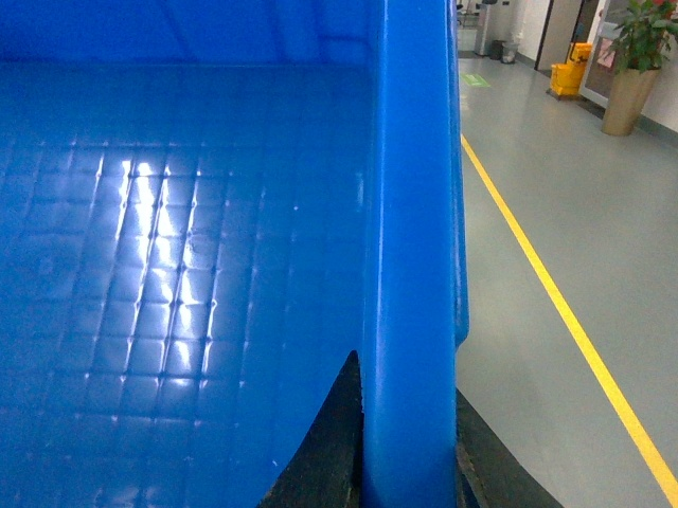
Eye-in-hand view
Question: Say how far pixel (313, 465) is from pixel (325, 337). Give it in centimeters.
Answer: 16.5 centimeters.

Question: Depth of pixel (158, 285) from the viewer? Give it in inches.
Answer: 9.6 inches.

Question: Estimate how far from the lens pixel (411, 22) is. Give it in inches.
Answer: 3.9 inches.

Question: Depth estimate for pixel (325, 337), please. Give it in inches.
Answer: 9.0 inches.

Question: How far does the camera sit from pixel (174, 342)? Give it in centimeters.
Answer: 23.2 centimeters.

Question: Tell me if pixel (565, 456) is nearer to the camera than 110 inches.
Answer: Yes.

